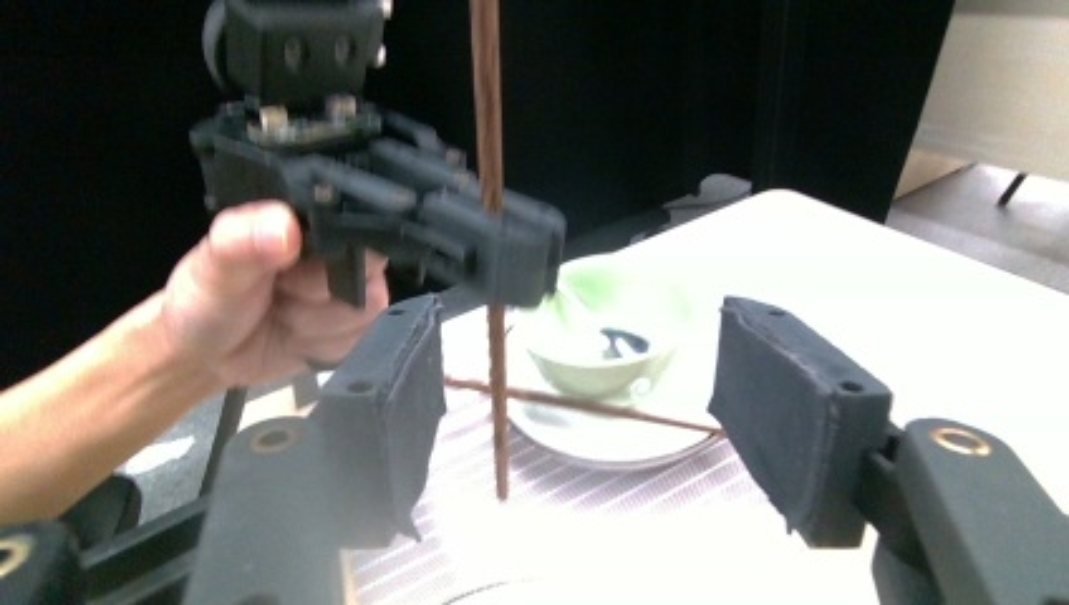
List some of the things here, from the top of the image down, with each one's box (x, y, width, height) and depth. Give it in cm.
light green bowl: [514, 255, 177, 151], 39.9 cm
white plate: [507, 318, 212, 151], 38.6 cm
striped placemat: [350, 391, 416, 214], 32.3 cm

